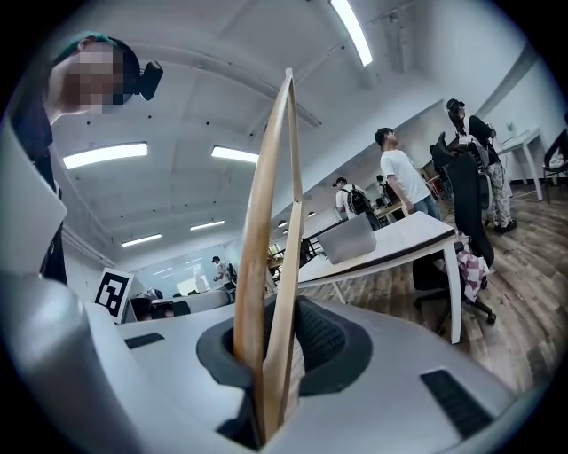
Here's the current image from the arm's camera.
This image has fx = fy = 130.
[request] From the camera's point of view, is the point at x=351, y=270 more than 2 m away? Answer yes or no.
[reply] no
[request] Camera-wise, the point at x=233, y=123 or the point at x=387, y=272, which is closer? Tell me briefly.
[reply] The closer one is the point at x=387, y=272.
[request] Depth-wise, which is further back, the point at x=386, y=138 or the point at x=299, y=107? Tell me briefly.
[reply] the point at x=299, y=107
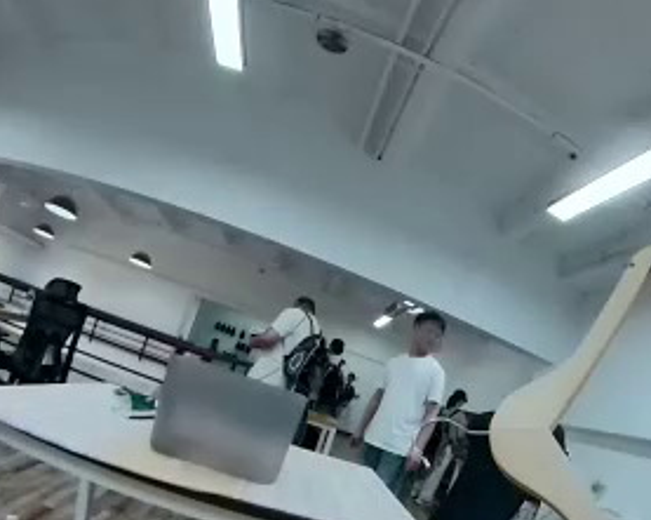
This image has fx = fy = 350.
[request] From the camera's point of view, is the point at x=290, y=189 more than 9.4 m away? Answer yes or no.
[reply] no
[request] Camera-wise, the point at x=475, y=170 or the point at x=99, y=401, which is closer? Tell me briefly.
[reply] The closer one is the point at x=99, y=401.
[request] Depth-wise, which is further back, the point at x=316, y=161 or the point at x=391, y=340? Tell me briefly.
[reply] the point at x=391, y=340
